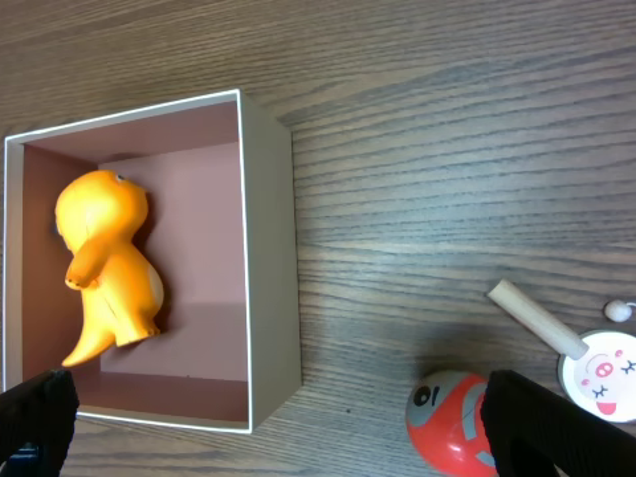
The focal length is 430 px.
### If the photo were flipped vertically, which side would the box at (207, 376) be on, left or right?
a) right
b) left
b)

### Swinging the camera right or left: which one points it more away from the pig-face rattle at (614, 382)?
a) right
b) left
b)

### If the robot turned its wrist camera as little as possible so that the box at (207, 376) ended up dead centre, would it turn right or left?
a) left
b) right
a)

